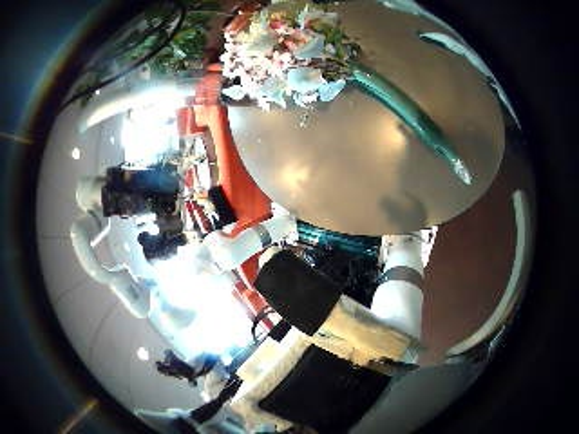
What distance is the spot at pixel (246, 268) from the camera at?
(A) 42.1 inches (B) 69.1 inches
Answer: B
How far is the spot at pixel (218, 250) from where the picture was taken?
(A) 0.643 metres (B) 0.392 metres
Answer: B
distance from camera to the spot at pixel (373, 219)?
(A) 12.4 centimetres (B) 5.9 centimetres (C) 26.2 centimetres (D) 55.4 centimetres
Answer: C
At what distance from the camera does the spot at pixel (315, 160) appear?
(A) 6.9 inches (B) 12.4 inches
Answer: B
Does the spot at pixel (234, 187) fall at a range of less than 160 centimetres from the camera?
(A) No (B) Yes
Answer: B
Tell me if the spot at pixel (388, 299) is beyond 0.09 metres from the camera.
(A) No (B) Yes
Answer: B
